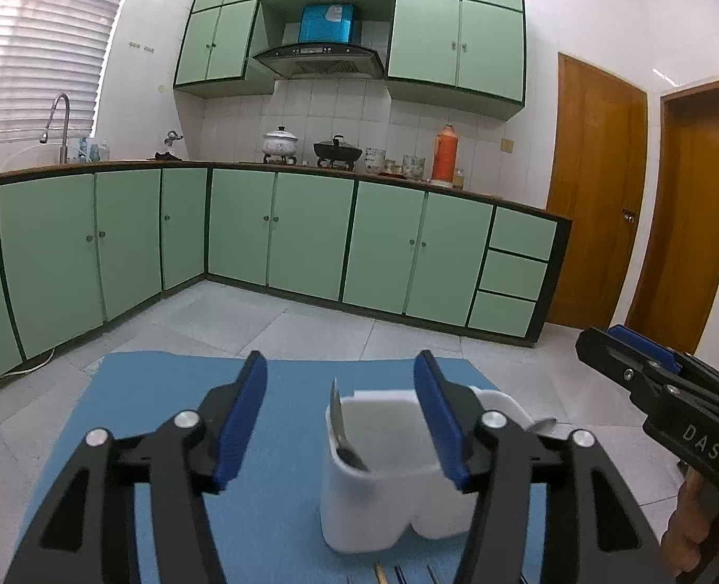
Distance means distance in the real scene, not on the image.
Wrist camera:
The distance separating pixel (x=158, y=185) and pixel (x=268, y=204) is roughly 0.65 meters.
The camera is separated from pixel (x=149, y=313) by 1.45 meters.
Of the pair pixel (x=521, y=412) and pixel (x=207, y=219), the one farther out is pixel (x=207, y=219).
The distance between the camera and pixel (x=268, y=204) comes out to 1.77 meters.
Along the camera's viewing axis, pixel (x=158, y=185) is 1.36 meters out.
